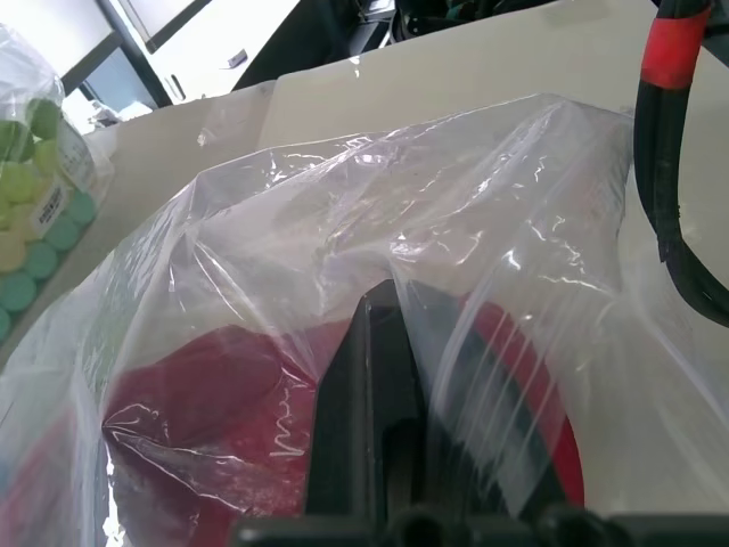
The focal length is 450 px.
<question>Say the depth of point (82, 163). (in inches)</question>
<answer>14.2 inches.</answer>
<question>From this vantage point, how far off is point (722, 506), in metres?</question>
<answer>0.135 metres.</answer>
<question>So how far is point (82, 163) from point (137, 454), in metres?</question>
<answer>0.340 metres.</answer>
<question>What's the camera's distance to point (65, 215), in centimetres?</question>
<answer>33.6 centimetres.</answer>
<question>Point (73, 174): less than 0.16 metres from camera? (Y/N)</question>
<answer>N.</answer>
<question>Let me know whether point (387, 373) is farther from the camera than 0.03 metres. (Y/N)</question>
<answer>Y.</answer>
